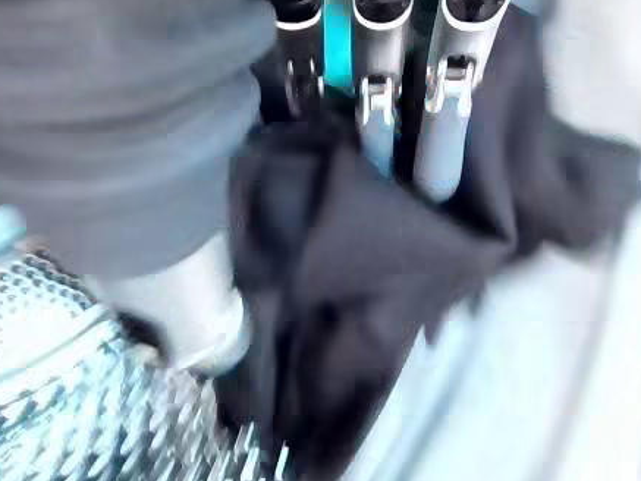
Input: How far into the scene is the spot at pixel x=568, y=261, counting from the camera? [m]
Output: About 0.171 metres.
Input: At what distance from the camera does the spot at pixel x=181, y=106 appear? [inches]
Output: About 2.4 inches.
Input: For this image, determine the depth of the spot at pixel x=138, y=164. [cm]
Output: About 6.1 centimetres.
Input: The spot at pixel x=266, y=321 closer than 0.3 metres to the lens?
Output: Yes.
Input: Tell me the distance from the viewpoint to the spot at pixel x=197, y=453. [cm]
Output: About 11.9 centimetres.
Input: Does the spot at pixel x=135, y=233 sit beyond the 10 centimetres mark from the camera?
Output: No.
